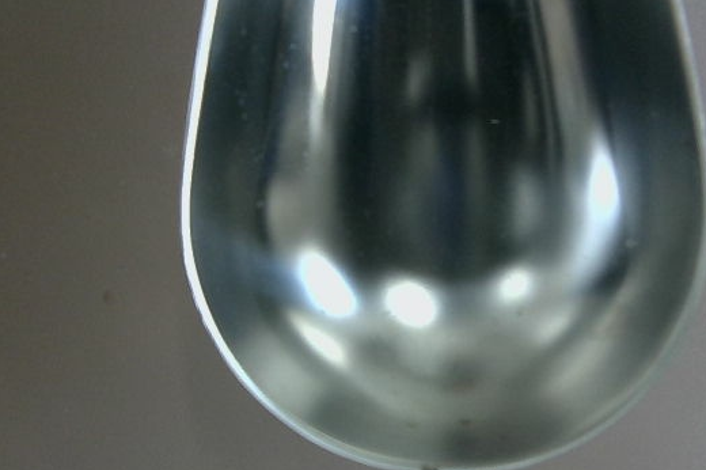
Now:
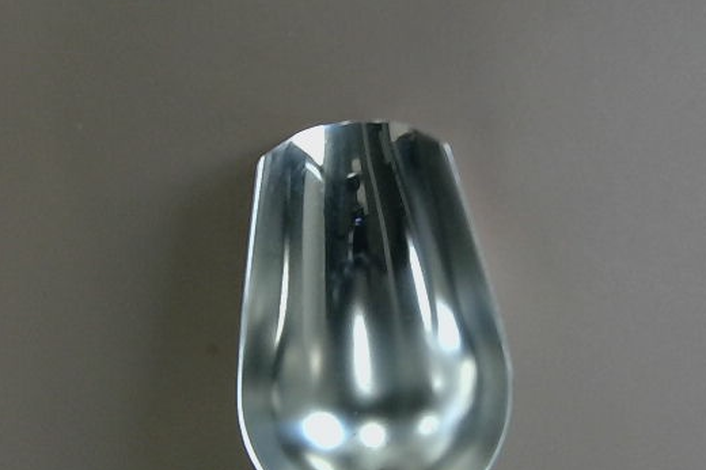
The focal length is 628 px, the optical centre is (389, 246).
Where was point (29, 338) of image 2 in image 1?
out of view
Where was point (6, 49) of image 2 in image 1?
out of view
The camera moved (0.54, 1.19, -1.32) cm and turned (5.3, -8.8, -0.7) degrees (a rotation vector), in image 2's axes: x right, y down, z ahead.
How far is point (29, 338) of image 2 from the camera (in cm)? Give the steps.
In image 1: out of view, so can't triangulate
Estimated depth ≈ 23.5 cm
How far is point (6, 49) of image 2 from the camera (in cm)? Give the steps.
In image 1: out of view, so can't triangulate
Estimated depth ≈ 21.8 cm
